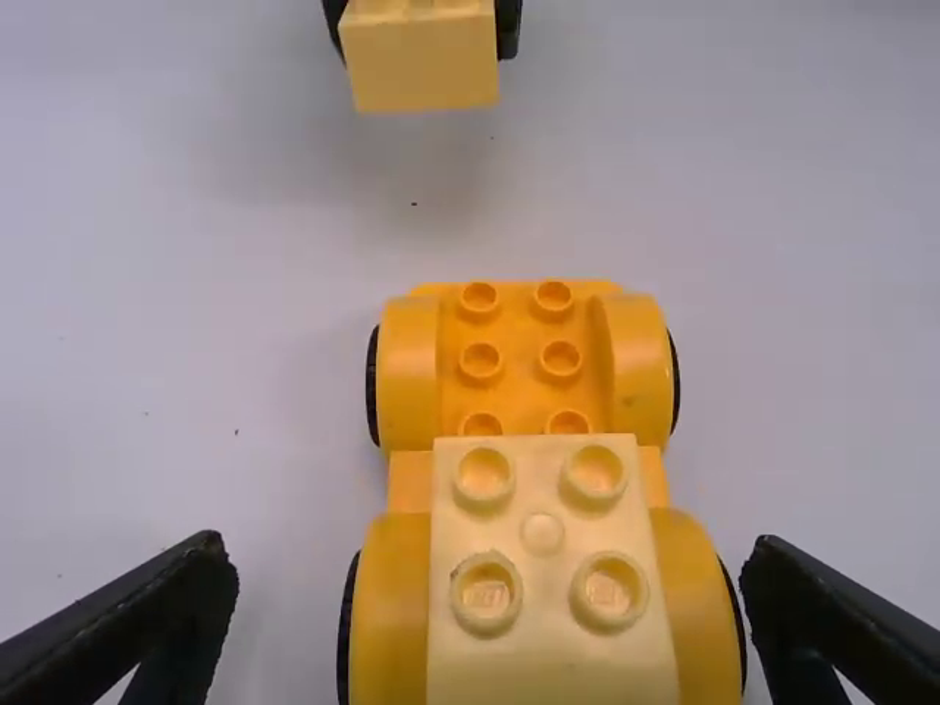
**Question:** Lateral shift needed to align the end effector with the pale yellow block at 547,608?
**Answer:** right 8 millimetres

